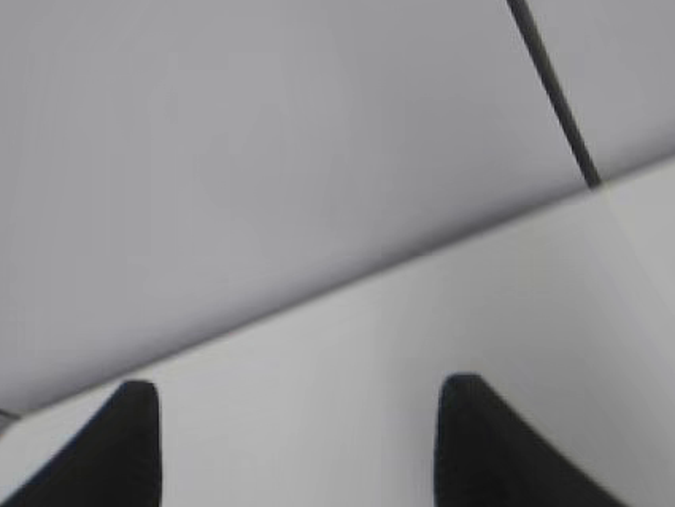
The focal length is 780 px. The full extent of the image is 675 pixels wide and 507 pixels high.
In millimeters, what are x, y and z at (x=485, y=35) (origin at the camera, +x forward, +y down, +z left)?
(302, -84, -57)

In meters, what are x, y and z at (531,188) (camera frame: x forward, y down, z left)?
(0.386, -0.032, -0.093)

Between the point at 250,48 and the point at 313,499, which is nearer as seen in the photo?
the point at 250,48

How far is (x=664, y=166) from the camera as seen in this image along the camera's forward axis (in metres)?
0.382

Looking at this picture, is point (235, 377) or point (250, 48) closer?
point (250, 48)

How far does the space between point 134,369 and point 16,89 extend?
0.235 meters

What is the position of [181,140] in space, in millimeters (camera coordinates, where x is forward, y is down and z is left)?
(326, -48, 66)

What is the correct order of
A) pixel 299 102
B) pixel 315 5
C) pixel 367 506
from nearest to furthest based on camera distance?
1. pixel 315 5
2. pixel 299 102
3. pixel 367 506

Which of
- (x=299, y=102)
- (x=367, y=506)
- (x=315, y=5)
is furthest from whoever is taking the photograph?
(x=367, y=506)

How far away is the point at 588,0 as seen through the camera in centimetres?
29.6

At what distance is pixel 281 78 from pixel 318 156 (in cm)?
5.0

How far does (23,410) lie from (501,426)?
478 millimetres

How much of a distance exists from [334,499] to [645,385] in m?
0.147

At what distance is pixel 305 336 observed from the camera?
42.9 centimetres

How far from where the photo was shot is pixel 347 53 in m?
0.298

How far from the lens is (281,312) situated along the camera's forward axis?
445 mm

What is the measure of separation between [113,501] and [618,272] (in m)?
0.314

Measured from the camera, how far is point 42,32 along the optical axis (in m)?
0.270

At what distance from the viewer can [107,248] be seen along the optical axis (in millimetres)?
381

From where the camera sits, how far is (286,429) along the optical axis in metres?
0.407

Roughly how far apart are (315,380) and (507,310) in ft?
0.344

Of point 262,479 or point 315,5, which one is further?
point 262,479

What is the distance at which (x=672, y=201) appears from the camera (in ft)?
1.217
